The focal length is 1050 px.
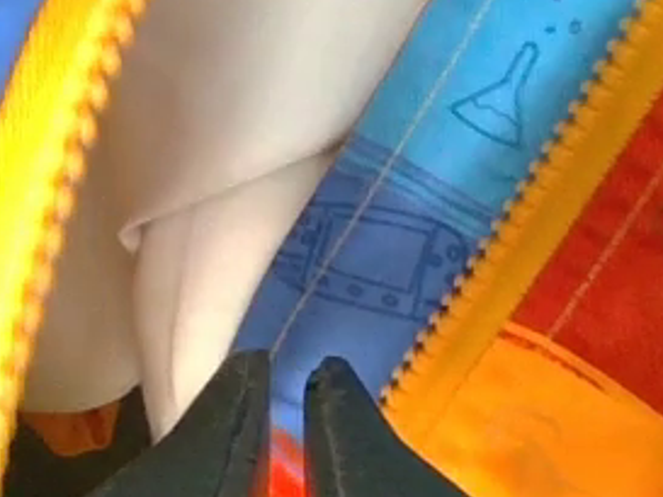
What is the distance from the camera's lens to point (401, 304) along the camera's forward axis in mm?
161

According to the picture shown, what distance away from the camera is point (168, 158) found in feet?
0.558

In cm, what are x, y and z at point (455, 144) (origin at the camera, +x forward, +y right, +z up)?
(15.4, 1.8, 1.5)

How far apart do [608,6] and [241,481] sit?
0.085 metres

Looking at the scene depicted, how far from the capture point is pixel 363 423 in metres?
0.113

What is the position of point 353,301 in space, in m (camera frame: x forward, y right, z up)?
(0.163, 0.003, -0.008)

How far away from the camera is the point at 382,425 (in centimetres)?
11.2

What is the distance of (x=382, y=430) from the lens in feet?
0.365

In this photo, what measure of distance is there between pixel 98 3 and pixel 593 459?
9.6 centimetres

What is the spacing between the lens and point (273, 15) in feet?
0.516

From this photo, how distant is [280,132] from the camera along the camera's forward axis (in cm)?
16.2

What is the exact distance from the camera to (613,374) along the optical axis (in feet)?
0.494

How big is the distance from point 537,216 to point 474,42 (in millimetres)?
27

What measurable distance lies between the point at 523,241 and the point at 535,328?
1.3 cm

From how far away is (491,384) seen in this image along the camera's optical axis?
0.157 meters

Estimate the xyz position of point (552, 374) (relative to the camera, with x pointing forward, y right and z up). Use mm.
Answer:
(154, 32, -18)
